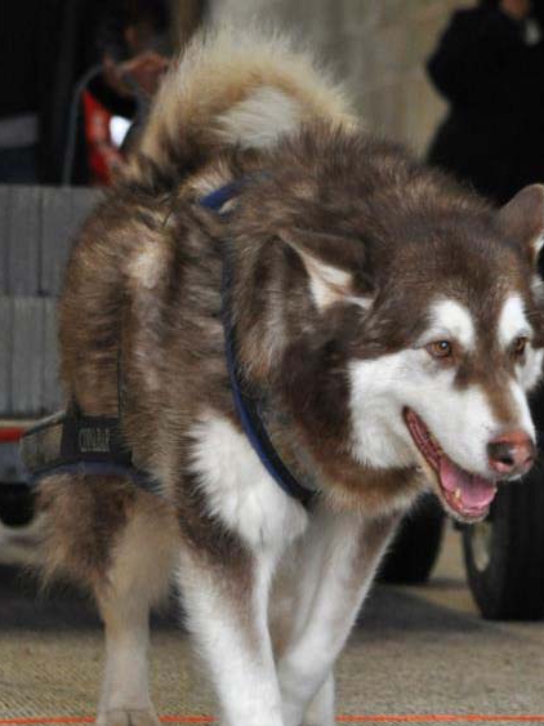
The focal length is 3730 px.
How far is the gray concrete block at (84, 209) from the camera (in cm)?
943.3
